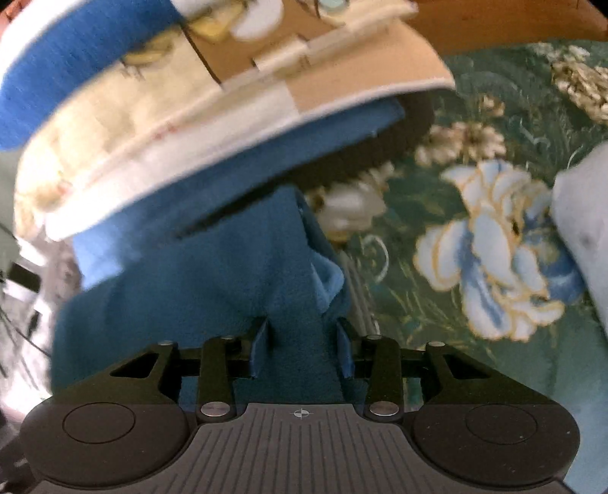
Give me the depth of the bedspread at pixel (494, 247). Measure in centimeters.
22.8 cm.

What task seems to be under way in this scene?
The gripper seems to be picking up or arranging folded fabric items.

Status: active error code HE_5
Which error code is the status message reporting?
HE_5

Compute the norm of the vector from the bedspread at pixel (494, 247) to the point at pixel (213, 281). Measure in centimeters.
24.7 cm.

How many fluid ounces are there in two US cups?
16 fluid ounces

Does the surface at (85, 339) appear closer to the camera than the surface at (171, 357) in this picture? Yes or no?
No.

Which is nearer to us in this shot, the surface at (478, 110) or the point at pixel (213, 281)?
The point at pixel (213, 281).

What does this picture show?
A black two-fingered gripper is at a dark blue piece of fabric, with more folded textiles above it and a green floral cloth to the right.

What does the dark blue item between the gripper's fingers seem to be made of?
Soft fabric

